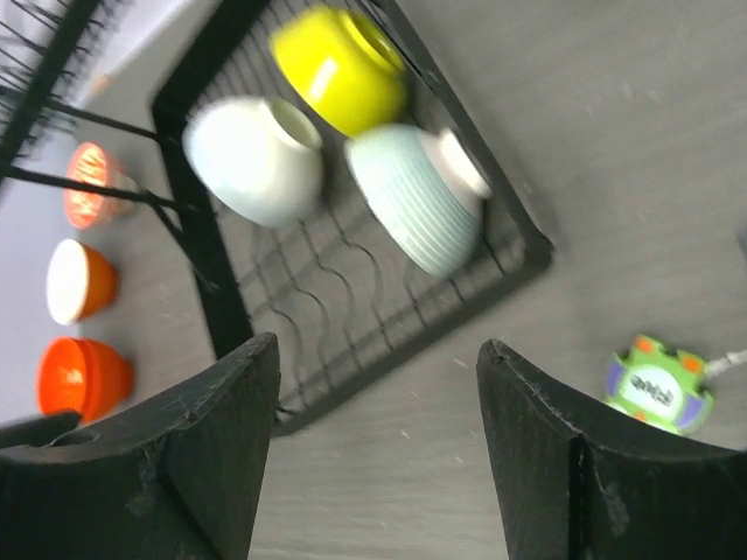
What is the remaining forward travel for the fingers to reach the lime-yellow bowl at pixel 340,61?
25.4 cm

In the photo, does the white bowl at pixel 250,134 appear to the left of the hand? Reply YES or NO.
YES

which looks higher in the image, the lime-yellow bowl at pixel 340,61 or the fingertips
the lime-yellow bowl at pixel 340,61

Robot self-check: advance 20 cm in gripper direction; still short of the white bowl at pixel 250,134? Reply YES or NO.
YES

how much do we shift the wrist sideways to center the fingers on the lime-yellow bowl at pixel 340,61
2.8 cm left

